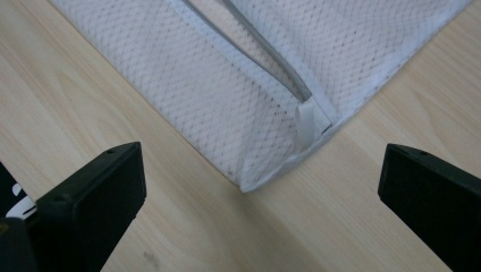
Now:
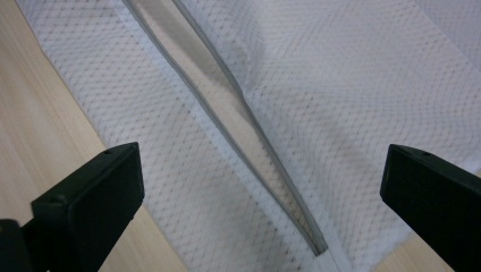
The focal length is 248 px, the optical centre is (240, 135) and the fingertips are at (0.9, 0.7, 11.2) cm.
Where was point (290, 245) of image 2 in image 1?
[275, 94]
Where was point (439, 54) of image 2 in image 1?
out of view
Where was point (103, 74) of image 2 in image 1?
out of view
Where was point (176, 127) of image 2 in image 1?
[152, 12]
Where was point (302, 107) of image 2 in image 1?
out of view
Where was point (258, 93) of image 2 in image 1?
out of view
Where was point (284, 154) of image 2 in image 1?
[257, 23]
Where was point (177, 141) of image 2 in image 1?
[155, 25]
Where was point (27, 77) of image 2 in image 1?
out of view
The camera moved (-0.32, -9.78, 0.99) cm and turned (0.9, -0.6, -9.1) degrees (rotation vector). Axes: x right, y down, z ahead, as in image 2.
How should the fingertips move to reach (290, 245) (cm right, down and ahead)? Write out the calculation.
In image 1: (275, 94)
Lens distortion: small
Without the rotation = (275, 94) rotated by (-0.9, 0.6, 9.1) degrees = (283, 104)
Shift in y = 104 - 245 = -141 px
Pixels from centre = 104 - 135 = -31 px
Depth = (focal length · move down - pixels from centre · move ahead) / shift = (248 · (-9.78) - (-31) · 0.99) / (-141) = (-2425.44 - (-30.69)) / (-141) = -2394.75 / (-141) = 17.0 cm
Right of the camera = (x - centre x) · depth / focal length = (290 - 240) · 17.0 / 248 = 3.4 cm
Down from the camera = (y - centre y) · depth / focal length = (245 - 135) · 17.0 / 248 = 7.5 cm
Offset = (right, down, depth) - fingertips = (3.4, 7.5, 17.0) - (0.9, 0.7, 11.2) = (2.5, 6.8, 5.8) cm
Between the fingers? no
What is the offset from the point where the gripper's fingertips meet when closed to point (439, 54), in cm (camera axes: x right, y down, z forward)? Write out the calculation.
In image 1: out of view, so can't triangulate
Depth by eye ≈ 23.3 cm
Right of the camera ≈ 19.0 cm
Down from the camera ≈ -7.7 cm
Offset = (right, down, depth) - fingertips = (19.0, -7.7, 23.3) - (0.9, 0.7, 11.2) = (18.1, -8.4, 12.1) cm
Between the fingers? no
